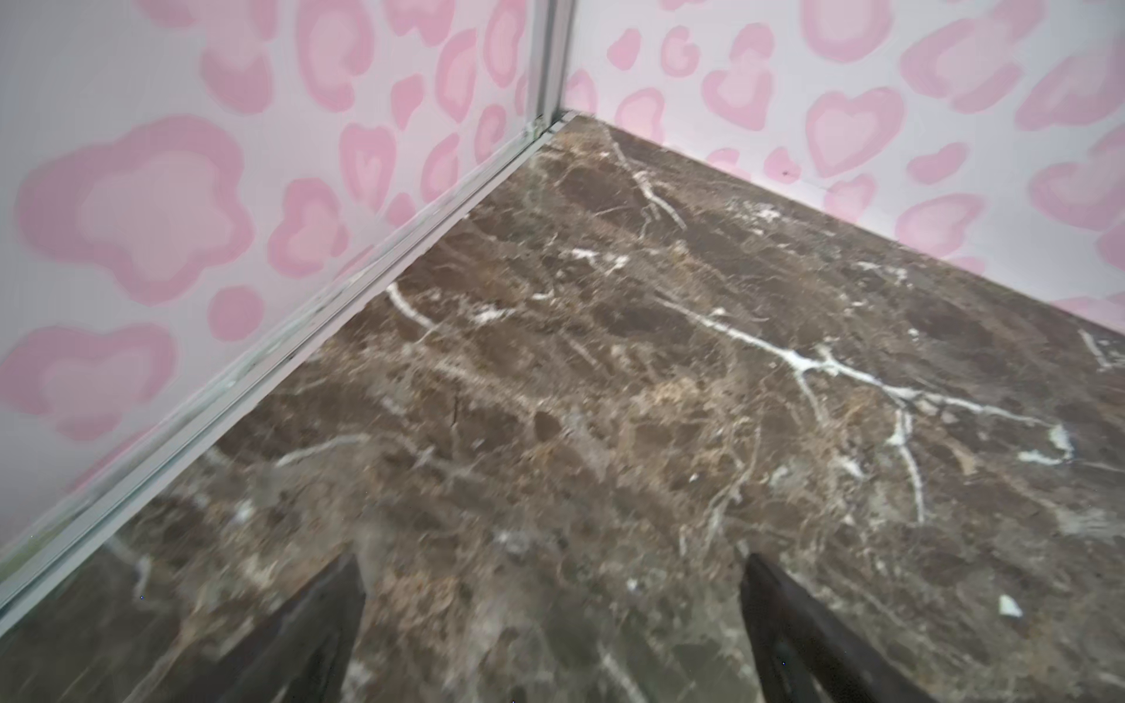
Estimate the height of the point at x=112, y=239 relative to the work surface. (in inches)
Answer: 2.0 inches
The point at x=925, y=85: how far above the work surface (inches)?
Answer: 3.8 inches
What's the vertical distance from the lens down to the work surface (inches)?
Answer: 7.5 inches
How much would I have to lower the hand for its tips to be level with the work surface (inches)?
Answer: 3.4 inches
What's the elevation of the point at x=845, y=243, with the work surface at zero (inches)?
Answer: 0.0 inches
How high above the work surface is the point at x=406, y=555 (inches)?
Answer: 0.0 inches
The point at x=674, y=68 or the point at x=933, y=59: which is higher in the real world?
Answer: The point at x=933, y=59
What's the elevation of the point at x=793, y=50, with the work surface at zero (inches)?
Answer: 3.6 inches
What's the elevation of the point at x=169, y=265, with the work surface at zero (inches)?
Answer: 1.1 inches
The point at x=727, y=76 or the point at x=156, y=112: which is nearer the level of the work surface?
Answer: The point at x=727, y=76
